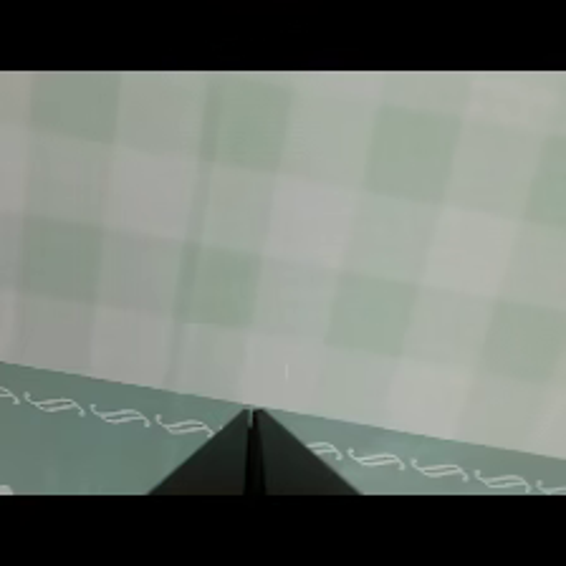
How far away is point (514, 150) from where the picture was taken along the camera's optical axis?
0.913 ft

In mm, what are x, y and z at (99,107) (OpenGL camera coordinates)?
(-69, 99, -276)

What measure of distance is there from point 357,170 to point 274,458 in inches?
6.93

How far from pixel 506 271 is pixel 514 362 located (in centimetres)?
5.1

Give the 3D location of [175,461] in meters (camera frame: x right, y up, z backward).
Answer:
(-0.040, -0.084, -0.332)

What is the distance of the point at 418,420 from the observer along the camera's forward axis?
12.73 inches

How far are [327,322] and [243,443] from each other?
0.503 ft

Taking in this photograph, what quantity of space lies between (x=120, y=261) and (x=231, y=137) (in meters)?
0.08

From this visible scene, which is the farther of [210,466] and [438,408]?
[438,408]

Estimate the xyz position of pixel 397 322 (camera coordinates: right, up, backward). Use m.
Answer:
(0.080, -0.004, -0.306)

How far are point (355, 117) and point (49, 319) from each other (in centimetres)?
18.7

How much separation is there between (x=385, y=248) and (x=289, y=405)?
3.95 inches

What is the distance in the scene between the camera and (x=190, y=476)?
13.9cm

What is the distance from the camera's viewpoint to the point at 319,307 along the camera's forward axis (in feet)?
1.00

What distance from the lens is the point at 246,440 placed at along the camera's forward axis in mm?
165

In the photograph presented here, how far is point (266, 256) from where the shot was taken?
11.68 inches

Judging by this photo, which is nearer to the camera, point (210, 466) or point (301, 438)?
point (210, 466)

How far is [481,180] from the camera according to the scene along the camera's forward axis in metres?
0.28

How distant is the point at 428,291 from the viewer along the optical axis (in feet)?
0.99

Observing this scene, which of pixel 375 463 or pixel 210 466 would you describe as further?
pixel 375 463

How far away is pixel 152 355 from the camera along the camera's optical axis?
31.4 centimetres
